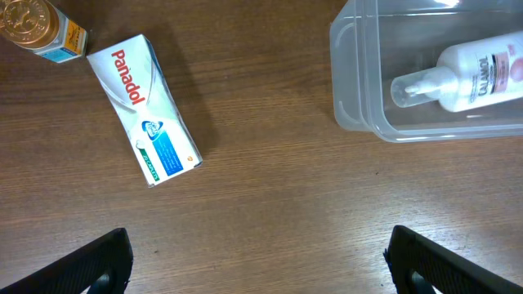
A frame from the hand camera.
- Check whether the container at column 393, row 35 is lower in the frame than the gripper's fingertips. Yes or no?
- No.
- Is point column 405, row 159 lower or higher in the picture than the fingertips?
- Higher.
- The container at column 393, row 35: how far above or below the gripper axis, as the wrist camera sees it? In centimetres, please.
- Up: 5.7 cm.
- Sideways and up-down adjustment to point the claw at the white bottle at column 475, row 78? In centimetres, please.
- Right: 19.7 cm, then up: 2.3 cm.
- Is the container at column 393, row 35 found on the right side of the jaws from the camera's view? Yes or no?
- Yes.
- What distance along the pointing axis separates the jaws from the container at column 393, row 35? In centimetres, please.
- 22.5 cm.
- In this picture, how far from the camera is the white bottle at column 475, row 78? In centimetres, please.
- 24.3 cm.
